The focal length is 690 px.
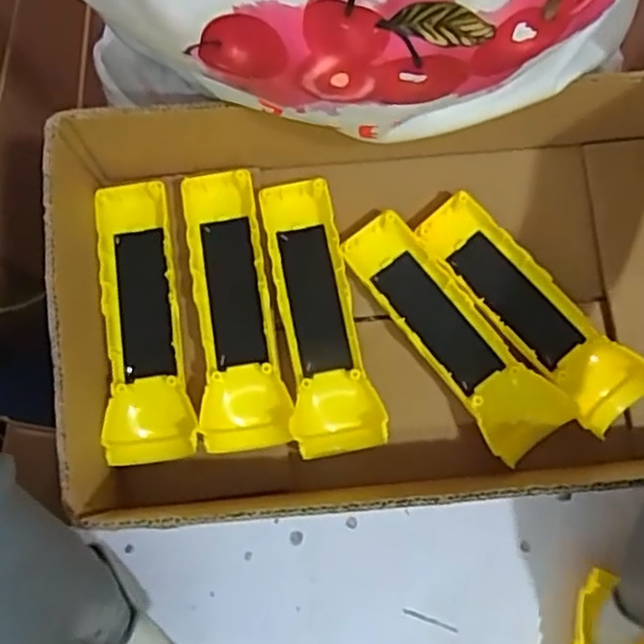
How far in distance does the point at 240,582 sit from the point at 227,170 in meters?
0.237

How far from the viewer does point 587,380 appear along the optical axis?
41.9 cm

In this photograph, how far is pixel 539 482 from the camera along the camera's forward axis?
0.344 m

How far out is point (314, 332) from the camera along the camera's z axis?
0.417 metres

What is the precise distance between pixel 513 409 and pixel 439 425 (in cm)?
4.5

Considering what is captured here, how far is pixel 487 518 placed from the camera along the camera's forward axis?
0.366m

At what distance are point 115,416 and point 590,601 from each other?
26.4 centimetres

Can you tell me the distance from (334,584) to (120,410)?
152 millimetres

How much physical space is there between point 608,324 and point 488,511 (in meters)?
0.148

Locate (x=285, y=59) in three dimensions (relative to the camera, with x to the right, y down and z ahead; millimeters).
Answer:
(-15, -109, 286)

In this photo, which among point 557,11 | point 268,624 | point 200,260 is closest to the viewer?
point 557,11

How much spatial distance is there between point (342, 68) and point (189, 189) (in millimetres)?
154

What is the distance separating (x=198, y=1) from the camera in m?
0.267

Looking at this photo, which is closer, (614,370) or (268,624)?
(268,624)

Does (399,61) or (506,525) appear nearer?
(399,61)

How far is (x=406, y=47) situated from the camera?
273 millimetres

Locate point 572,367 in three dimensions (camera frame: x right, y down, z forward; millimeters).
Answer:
(149, 27, 412)

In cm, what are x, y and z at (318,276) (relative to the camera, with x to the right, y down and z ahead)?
(-0.2, -2.8, 42.6)

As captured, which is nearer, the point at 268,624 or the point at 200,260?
the point at 268,624

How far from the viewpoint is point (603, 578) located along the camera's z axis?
13.13 inches

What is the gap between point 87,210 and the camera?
1.323ft

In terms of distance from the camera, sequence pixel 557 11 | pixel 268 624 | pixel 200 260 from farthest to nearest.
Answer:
pixel 200 260 > pixel 268 624 > pixel 557 11

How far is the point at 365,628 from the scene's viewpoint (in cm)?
35.3
